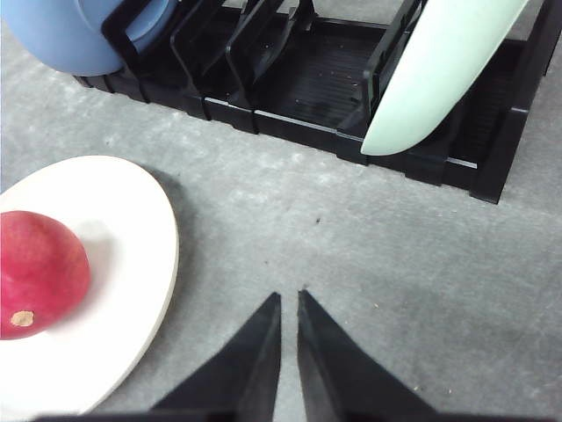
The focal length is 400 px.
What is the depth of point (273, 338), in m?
0.097
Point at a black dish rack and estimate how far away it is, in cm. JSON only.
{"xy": [299, 76], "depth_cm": 31.8}
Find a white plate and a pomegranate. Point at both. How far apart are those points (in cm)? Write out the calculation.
White plate: at (63, 369), depth ~ 25.4 cm
Pomegranate: at (44, 259), depth ~ 23.3 cm
Offset across the image ~ 7.3 cm
Depth offset = 25.4 - 23.3 = 2.1 cm
Distance = sqrt(offset across the image**2 + depth offset**2) = sqrt(7.3**2 + 2.1**2) = 7.6 cm
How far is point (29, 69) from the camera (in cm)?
44.8
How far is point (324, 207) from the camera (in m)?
0.261
